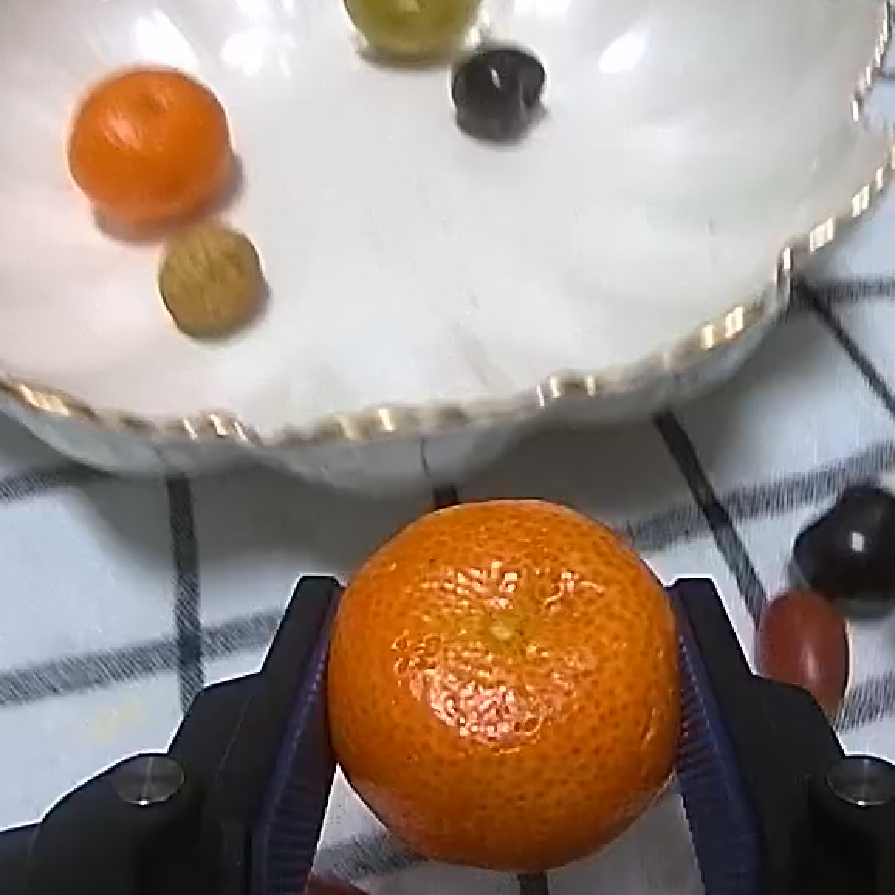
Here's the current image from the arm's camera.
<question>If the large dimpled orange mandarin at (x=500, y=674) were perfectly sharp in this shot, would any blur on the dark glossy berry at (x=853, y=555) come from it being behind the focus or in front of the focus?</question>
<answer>Behind the focus.</answer>
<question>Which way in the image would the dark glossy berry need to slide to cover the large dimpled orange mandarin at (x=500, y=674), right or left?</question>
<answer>Left.</answer>
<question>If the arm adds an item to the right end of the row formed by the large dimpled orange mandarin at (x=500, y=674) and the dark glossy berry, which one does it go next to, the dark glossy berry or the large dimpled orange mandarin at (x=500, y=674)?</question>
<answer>The dark glossy berry.</answer>
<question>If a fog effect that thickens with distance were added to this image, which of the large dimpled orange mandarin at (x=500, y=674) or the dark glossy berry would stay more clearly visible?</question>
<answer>The large dimpled orange mandarin.</answer>
